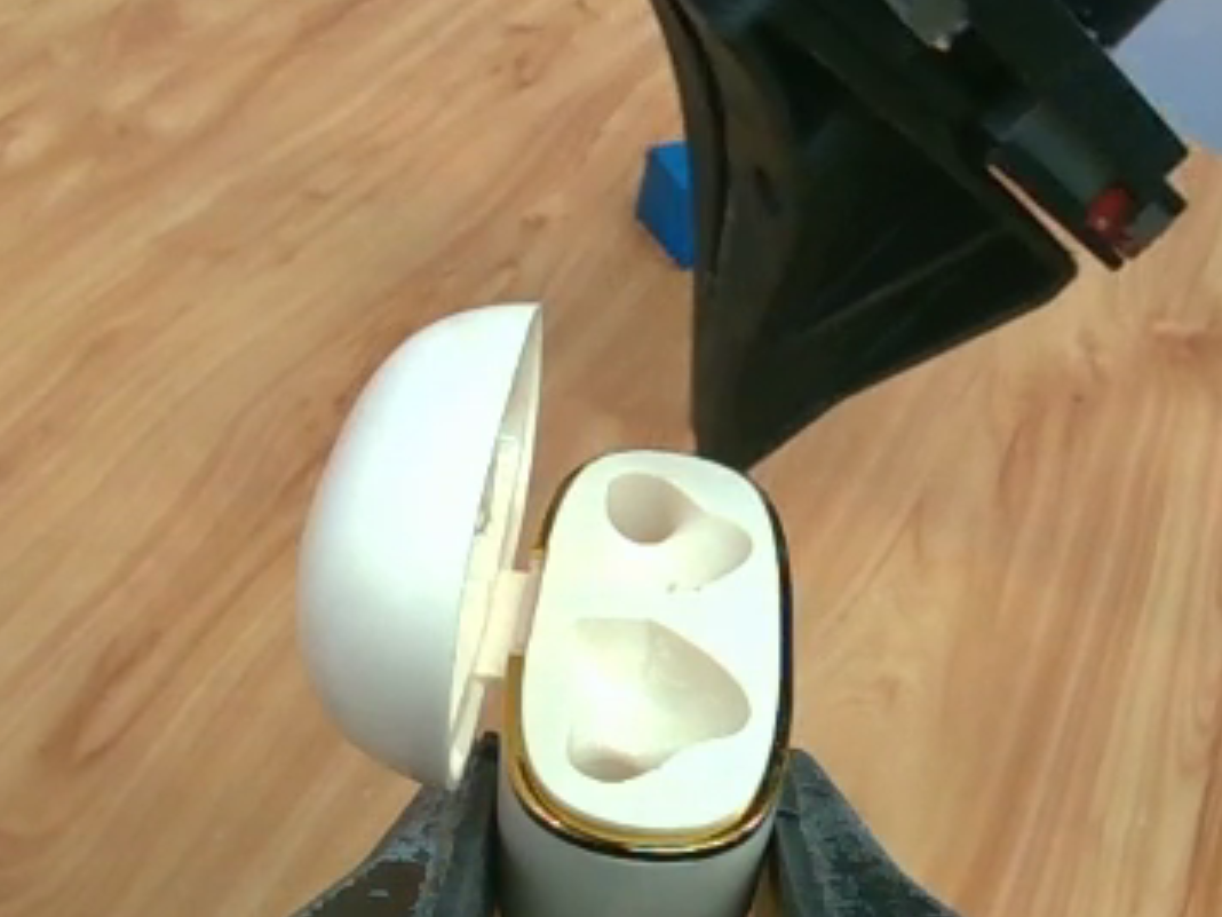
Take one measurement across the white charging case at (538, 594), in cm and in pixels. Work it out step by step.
Real size ~ 4.9 cm
Endpoints: (374, 378), (754, 878)
Apparent size = sqrt((754 - 374)**2 + (878 - 378)**2) = 628 px
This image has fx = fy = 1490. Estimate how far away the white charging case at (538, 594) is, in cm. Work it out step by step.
Distance from the camera = focal length * real size / apparent size = 1490 * 4.9 / 628 = 11.6 cm
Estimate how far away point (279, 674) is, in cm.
42.5
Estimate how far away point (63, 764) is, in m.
0.39
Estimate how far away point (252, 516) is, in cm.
45.9
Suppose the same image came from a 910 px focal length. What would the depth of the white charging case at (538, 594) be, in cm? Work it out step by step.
Distance from the camera = focal length * real size / apparent size = 910 * 4.9 / 628 = 7.1 cm
